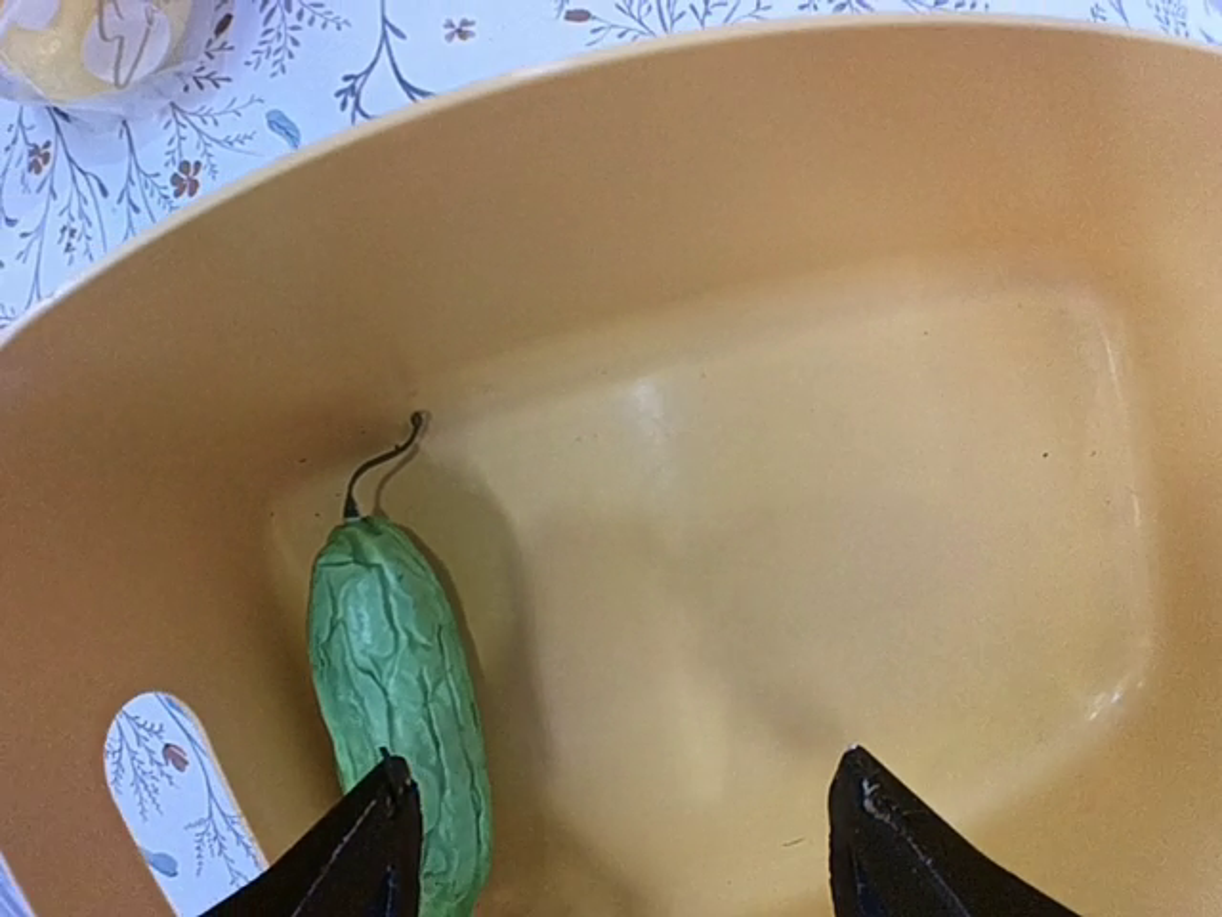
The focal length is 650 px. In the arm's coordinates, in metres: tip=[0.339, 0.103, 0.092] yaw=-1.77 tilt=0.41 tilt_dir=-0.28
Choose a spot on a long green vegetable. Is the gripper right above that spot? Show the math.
Long green vegetable: at (392, 679)
Spot straight below the gripper: (609, 633)
Error right in the image ≈ -0.048 m
Error up in the image ≈ 0.005 m (measured in the arm's xy plane; from this camera angle, the point appears below the landing spot)
Image right, in the arm's axes = (cos(yaw), sin(yaw)) = (cos(-1.77), sin(-1.77)) = (-0.198, -0.980)
Image up, in the arm's axes = (-sin(yaw), cos(yaw)) = (0.980, -0.198)
Move = error right × image right + error up × image up = -0.048 × (-0.198, -0.980) + 0.005 × (0.980, -0.198) = (0.014, 0.046) m
New position = tip + move = (0.339, 0.103) + (0.014, 0.046) = (0.353, 0.149) m
Length of the move = √(0.014² + 0.046²) = 0.048 m
Lined up (within 0.02 m)? 0.048 ≥ 0.02, so no
